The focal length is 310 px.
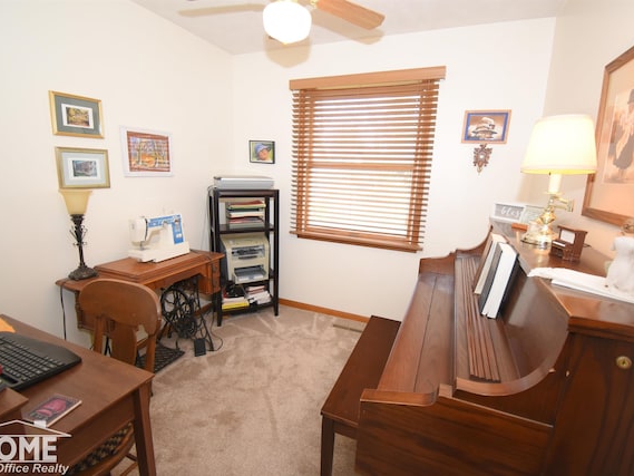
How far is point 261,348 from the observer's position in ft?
7.93

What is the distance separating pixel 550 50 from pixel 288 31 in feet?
6.43

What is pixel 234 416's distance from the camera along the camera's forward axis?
175cm

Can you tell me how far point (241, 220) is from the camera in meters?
2.77

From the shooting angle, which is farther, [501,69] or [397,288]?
[397,288]

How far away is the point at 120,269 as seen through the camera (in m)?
1.93

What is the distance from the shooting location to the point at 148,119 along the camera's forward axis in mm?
2280

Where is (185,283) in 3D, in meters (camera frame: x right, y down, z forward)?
(-1.09, 0.38, 2.54)

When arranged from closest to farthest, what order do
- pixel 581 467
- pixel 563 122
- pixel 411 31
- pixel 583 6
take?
1. pixel 581 467
2. pixel 563 122
3. pixel 583 6
4. pixel 411 31

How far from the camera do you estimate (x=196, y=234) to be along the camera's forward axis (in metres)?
2.86

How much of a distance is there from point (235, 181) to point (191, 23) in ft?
4.00

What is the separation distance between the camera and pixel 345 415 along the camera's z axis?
45.2 inches

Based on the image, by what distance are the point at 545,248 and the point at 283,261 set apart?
7.56 ft

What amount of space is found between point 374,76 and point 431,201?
3.64ft

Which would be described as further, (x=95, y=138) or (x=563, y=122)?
(x=95, y=138)

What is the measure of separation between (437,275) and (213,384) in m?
1.62

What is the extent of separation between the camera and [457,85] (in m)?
2.31

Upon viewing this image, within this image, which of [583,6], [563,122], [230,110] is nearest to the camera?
[563,122]

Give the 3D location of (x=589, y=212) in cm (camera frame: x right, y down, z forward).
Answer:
(118, -11, 133)

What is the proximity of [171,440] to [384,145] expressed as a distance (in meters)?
2.47

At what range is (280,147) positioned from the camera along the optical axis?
2934mm

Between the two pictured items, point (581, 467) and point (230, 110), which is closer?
point (581, 467)

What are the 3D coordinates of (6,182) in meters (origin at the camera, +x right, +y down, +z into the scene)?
(-1.61, -0.29, 1.58)
